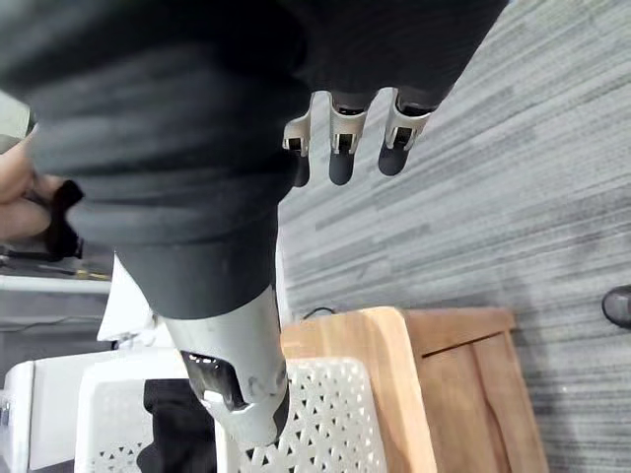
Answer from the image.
Input: distance from camera to the surface at (x=543, y=278)? Roughly is fine. Say it as you would aloud.
Output: Twenty-one inches.
Input: Could you estimate how far the surface at (x=232, y=341) is from the camera? Roughly is fine. Say it as you would aloud.
Output: Three inches.
Input: Answer this for the image: the surface at (x=489, y=186) closer to the camera than the surface at (x=153, y=280)?
Output: No.
Input: Would you say the surface at (x=407, y=139) sits under 3.8 inches away from the camera?
Output: No.
Input: Of the surface at (x=200, y=298) and the surface at (x=406, y=238), which sits deeper in the scene?
Output: The surface at (x=406, y=238).
